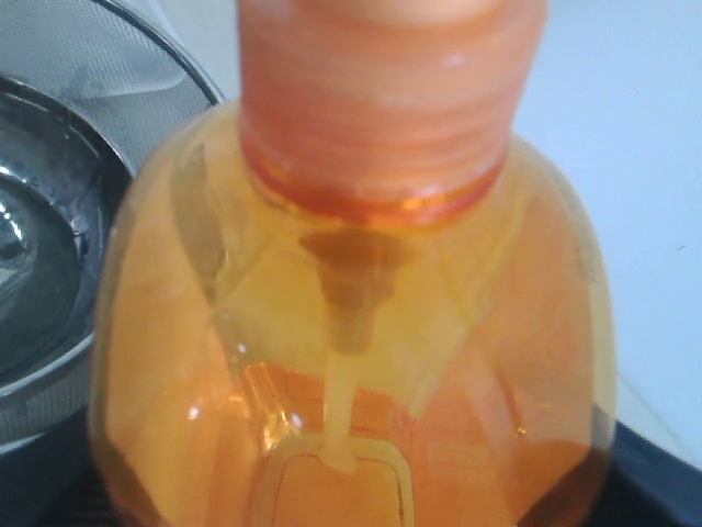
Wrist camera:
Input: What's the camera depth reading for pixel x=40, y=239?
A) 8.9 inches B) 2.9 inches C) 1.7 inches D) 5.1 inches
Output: A
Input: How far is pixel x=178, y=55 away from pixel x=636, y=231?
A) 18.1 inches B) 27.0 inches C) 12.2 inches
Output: C
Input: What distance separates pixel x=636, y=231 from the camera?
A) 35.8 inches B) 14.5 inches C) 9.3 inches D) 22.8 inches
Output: B
